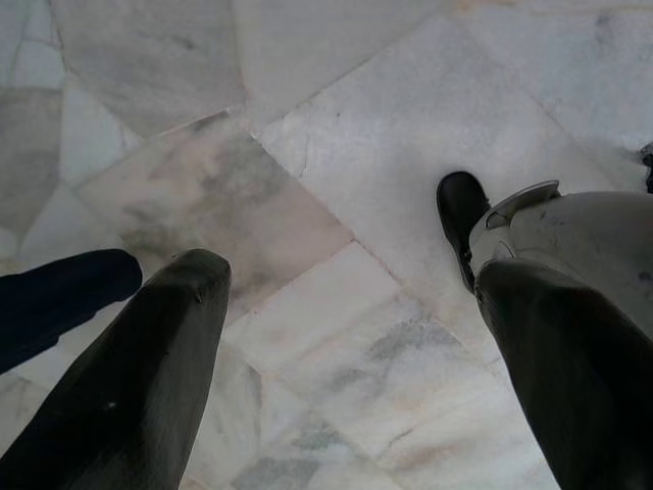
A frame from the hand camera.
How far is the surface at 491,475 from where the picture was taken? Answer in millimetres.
About 701 mm.

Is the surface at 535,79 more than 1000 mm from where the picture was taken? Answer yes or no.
No.

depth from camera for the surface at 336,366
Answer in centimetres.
About 70.4 cm.

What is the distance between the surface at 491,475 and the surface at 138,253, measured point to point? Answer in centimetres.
About 72.7 cm.

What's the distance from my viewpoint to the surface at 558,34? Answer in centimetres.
About 55.0 cm.

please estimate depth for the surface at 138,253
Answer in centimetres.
About 73.2 cm.

